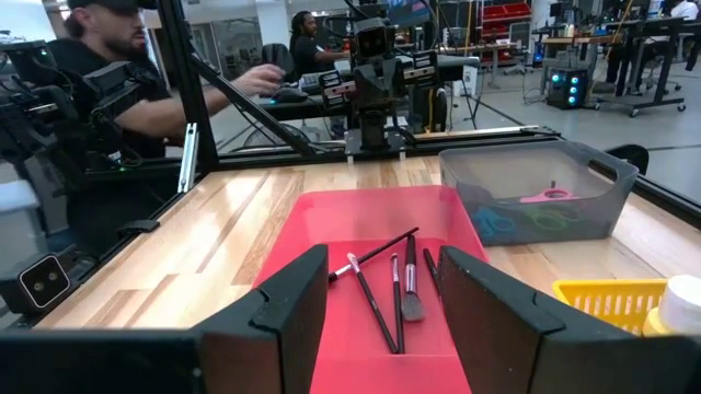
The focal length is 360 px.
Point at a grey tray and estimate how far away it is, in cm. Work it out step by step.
Location: (592, 213)
Endpoints: (460, 197), (632, 185)
Size in pixels = √((632 - 460)² + (197 - 185)²) = 172 px
Physical size ≈ 18.4 cm
Distance from the camera = focal length · physical size / size in pixels = 360 · 18.4 / 172 = 38.5 cm
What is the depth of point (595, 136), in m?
3.571
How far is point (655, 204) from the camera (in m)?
0.472
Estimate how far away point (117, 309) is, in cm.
37.0
